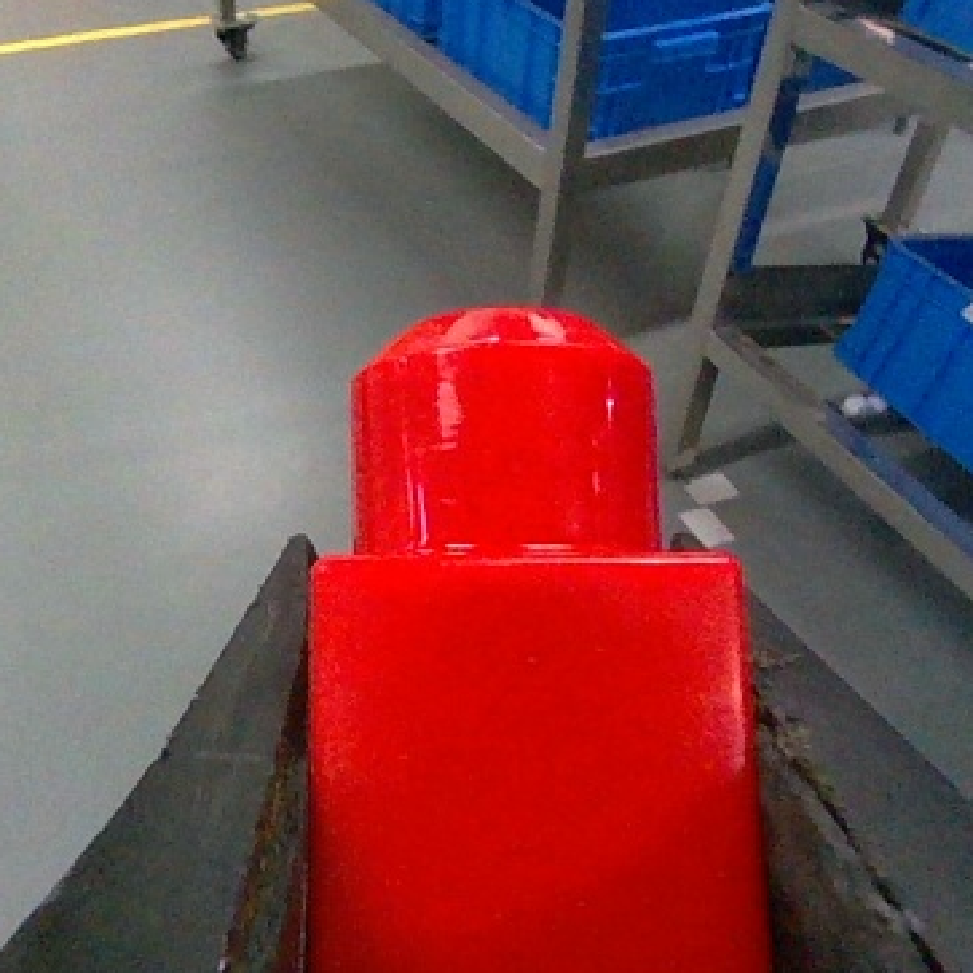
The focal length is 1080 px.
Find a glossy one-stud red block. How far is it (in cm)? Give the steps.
Position in the image: (540, 848)
Opposite edges: (312, 672), (746, 672)
Apparent size = 746 - 312 = 434 px
True size ~ 3.0 cm
Depth = focal length * true size / apparent size = 1080 * 3.0 / 434 = 7.5 cm
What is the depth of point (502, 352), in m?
0.08
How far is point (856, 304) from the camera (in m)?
1.48
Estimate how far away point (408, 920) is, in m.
0.07
